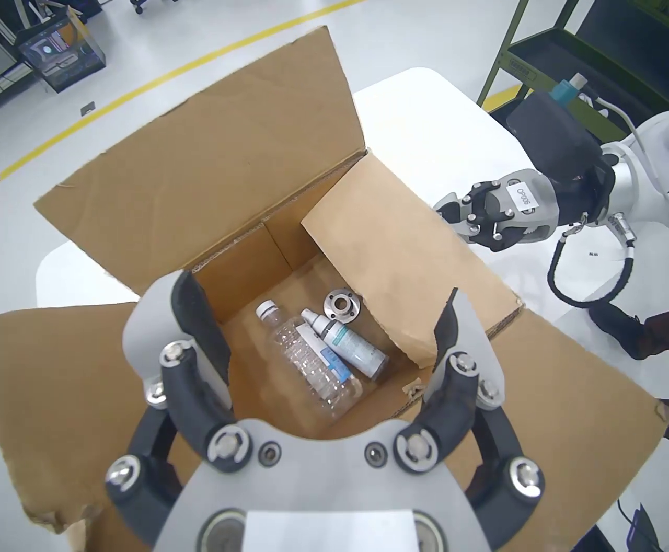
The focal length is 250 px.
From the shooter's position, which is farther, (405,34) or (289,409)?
(405,34)

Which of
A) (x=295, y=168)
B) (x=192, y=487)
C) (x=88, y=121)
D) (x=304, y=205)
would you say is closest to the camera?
(x=192, y=487)

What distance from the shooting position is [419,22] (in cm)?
167.4

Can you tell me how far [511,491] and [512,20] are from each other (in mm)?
1238

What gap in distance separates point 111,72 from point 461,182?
272.3 cm

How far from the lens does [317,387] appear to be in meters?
0.336

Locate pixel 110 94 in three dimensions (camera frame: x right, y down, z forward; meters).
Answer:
(-1.551, -1.328, 1.658)

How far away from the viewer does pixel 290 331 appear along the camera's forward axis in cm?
36.8

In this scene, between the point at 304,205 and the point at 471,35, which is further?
the point at 471,35

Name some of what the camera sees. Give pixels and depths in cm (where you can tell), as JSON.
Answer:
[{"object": "round metal flange", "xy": [342, 305], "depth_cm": 36.7}, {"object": "white spray bottle", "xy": [347, 350], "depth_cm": 32.8}, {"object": "clear plastic bottle", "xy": [309, 366]}]

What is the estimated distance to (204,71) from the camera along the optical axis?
164.5 cm

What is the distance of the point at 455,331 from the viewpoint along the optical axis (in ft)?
0.319

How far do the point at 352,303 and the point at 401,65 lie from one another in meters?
1.857

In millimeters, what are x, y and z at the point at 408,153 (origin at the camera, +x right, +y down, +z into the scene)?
(166, -247, 485)

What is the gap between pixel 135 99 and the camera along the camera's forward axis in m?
1.605

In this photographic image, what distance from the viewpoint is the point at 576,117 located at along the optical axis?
0.715 metres

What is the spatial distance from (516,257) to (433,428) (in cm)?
44.7

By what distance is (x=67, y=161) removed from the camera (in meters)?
1.457
